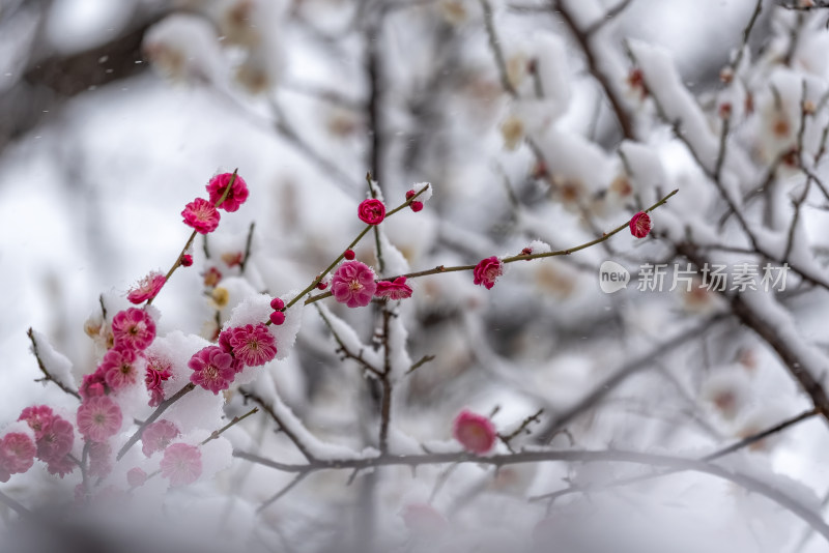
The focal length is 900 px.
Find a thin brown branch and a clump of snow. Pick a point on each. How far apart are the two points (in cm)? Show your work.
Thin brown branch: at (625, 375), depth ≈ 64.0 cm
Clump of snow: at (184, 49), depth ≈ 61.3 cm
Gap across the image ≈ 37.9 cm
Depth gap = 64.0 − 61.3 = 2.7 cm
Straight-line distance = √(gap across the image² + depth gap²) = √(37.9² + 2.7²) = 38.0 cm
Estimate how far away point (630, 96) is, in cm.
53.9
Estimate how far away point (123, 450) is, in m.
0.325
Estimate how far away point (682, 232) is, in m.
0.487
